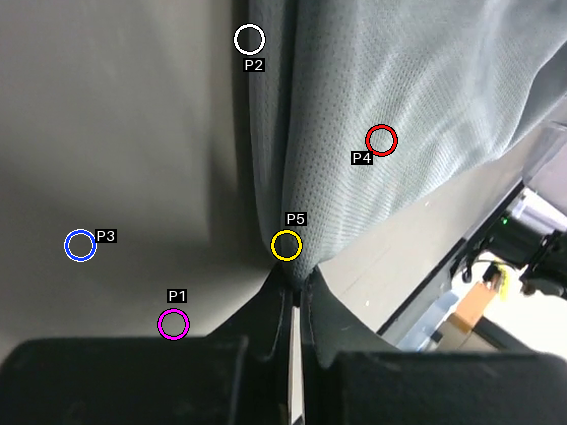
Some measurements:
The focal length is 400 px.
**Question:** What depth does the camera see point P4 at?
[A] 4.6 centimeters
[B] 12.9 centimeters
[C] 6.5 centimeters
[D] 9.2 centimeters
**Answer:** [B]

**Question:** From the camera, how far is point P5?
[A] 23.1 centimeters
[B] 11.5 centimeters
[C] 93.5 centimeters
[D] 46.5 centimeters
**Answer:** [B]

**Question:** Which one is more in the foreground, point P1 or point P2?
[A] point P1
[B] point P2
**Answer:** [B]

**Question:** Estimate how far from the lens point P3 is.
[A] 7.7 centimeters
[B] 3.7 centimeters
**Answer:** [A]

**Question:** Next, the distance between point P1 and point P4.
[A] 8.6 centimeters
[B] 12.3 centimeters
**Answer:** [A]

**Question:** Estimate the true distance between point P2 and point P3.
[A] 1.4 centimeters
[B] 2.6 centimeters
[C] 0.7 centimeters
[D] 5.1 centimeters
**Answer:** [D]

